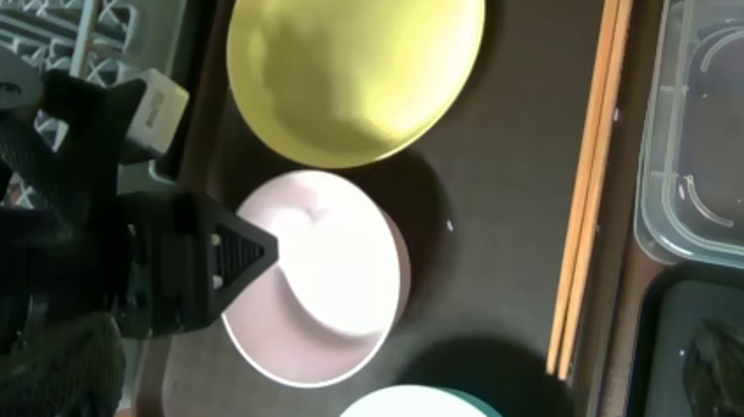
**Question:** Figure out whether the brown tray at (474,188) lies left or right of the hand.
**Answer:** right

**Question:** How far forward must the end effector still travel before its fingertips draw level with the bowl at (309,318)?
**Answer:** 8.5 in

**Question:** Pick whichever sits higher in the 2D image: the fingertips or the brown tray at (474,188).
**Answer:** the brown tray at (474,188)

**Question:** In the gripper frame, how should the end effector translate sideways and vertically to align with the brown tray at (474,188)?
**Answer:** right: 1.7 in, down: 3.4 in

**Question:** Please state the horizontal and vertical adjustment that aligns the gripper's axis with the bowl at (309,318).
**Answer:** left: 2.2 in, down: 6.8 in

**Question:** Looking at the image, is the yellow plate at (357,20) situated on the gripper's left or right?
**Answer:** left

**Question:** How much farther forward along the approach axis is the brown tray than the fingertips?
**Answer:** 8.9 in

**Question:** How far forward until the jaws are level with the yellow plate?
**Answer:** 12.5 in

